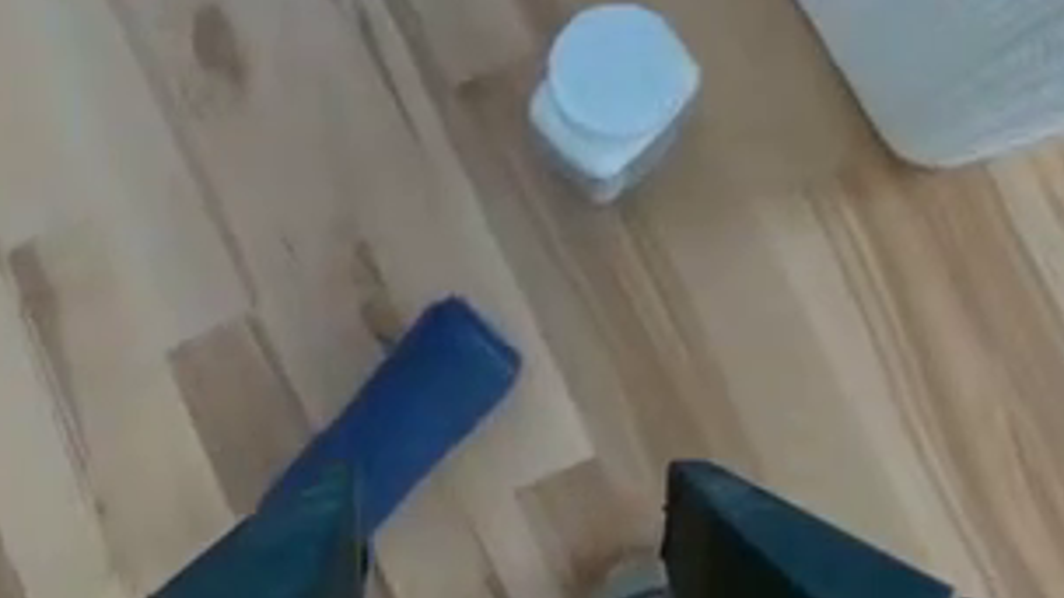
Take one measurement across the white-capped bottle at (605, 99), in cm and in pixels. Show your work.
True size ~ 5.2 cm
Opposite edges: (553, 153), (674, 31)
Size in the image = sqrt((674 - 553)**2 + (153 - 31)**2) = 172 px
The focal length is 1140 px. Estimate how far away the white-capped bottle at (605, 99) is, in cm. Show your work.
Depth = focal length * true size / size in the image = 1140 * 5.2 / 172 = 34.5 cm
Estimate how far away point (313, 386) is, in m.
0.424
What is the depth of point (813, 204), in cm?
40.2
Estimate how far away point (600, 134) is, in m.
0.335
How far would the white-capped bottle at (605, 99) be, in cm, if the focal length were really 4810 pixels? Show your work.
Depth = focal length * true size / size in the image = 4810 * 5.2 / 172 = 145.4 cm
